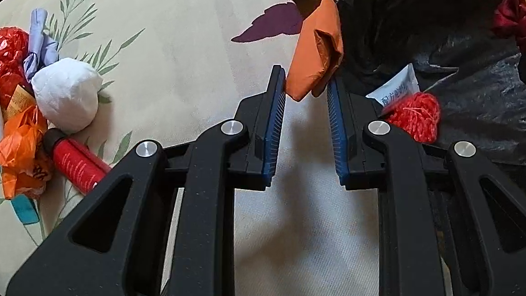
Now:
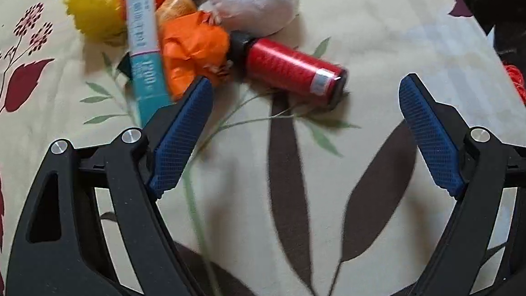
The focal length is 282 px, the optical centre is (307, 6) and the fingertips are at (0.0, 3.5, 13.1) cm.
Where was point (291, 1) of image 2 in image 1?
[77, 100]
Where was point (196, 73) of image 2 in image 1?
[17, 178]
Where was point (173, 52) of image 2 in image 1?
out of view
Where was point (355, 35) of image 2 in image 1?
[157, 126]
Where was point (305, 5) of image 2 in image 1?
[119, 88]
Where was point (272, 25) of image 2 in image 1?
[73, 123]
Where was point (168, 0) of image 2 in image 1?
[14, 94]
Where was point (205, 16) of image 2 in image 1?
[29, 114]
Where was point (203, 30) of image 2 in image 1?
[16, 136]
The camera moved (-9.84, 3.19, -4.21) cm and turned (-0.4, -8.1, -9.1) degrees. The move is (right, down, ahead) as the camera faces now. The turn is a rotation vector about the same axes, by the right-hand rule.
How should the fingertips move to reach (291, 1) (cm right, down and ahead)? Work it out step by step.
Same point in image 1: (77, 100)
Lens distortion: too large to triangulate
Depth ~ 16.0 cm
Right of the camera = (x - centre x) * depth / focal length = (291 - 307) * 16.0 / 282 = -0.9 cm
Down from the camera = (y - centre y) * depth / focal length = (1 - 6) * 16.0 / 282 = -0.3 cm
From the fingertips = (right, down, depth) - fingertips = (-0.9, -0.3, 16.0) - (0.0, 3.5, 13.1) = (-0.9, -3.8, 2.9) cm
Between the fingers? no
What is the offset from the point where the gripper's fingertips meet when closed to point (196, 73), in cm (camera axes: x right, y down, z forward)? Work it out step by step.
Same point in image 1: (17, 178)
Lens distortion: too large to triangulate
Depth ~ 12.5 cm
Right of the camera ~ -5.4 cm
Down from the camera ~ 3.3 cm
From the fingertips = (right, down, depth) - fingertips = (-5.4, 3.3, 12.5) - (0.0, 3.5, 13.1) = (-5.4, -0.2, -0.6) cm
Between the fingers? no
